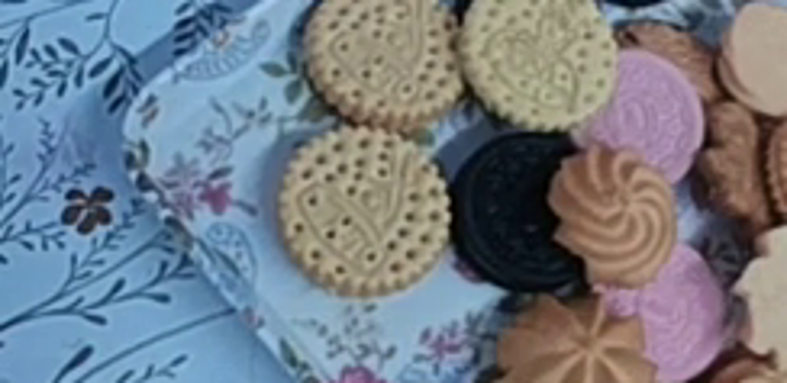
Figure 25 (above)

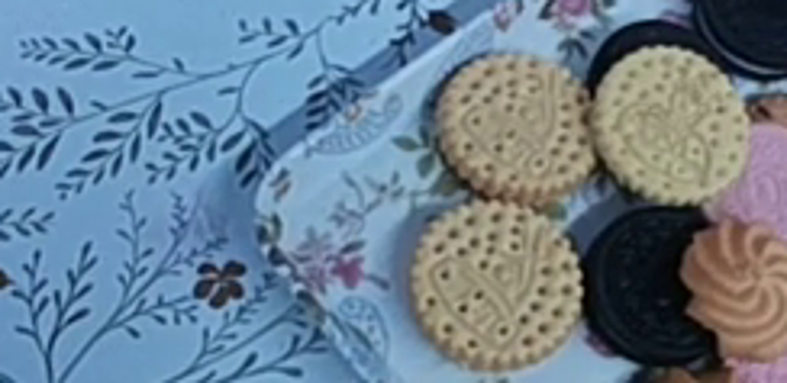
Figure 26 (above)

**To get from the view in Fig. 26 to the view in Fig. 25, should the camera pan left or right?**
right

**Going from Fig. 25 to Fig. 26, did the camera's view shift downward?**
no

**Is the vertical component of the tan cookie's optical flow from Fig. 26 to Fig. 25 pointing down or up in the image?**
up

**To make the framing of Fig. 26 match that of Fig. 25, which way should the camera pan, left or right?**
right

